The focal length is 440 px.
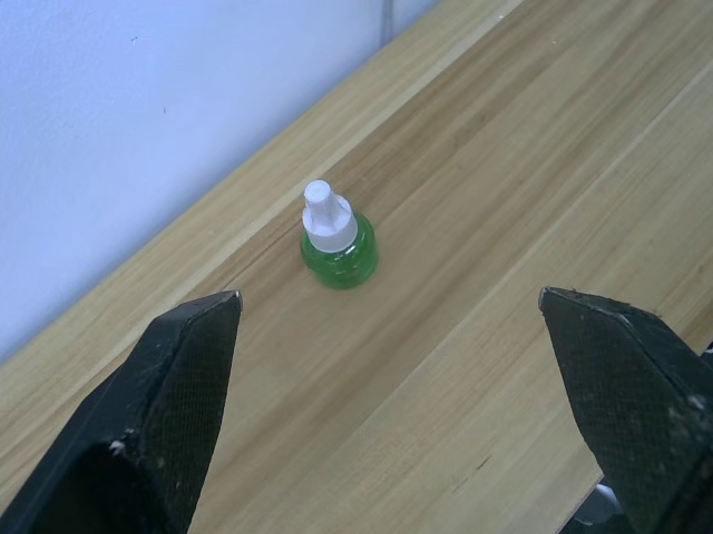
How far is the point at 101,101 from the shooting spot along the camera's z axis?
240 millimetres

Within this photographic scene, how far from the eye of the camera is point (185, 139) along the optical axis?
0.29 meters

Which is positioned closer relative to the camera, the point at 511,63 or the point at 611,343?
the point at 611,343

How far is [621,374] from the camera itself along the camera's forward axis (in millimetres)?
72

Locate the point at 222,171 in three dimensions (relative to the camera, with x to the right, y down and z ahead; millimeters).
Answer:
(-103, -72, 337)

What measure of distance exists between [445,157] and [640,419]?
263mm

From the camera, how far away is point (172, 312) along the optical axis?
0.08 metres

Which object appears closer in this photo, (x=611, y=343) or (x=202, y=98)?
(x=611, y=343)

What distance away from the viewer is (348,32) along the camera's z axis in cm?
34.8

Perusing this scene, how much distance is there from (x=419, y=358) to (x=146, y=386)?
210 mm

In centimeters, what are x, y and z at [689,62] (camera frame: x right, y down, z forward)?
(23.1, -14.1, 30.1)

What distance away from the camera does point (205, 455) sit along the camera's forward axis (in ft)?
0.25

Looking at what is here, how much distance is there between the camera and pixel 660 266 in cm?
25.2

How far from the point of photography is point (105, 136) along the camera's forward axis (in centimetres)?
25.3

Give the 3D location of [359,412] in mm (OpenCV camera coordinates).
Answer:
(2, 84, 252)

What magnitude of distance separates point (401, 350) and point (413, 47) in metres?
0.25

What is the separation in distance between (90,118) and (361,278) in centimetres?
17.9

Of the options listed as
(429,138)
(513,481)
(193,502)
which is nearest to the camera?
(193,502)

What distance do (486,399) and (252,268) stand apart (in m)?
0.17

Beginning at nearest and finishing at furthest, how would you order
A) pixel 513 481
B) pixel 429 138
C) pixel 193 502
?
pixel 193 502 < pixel 513 481 < pixel 429 138

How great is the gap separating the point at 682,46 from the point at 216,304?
14.86 inches

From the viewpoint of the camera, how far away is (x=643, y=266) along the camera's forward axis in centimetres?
25.4

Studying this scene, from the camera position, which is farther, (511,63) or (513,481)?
(511,63)
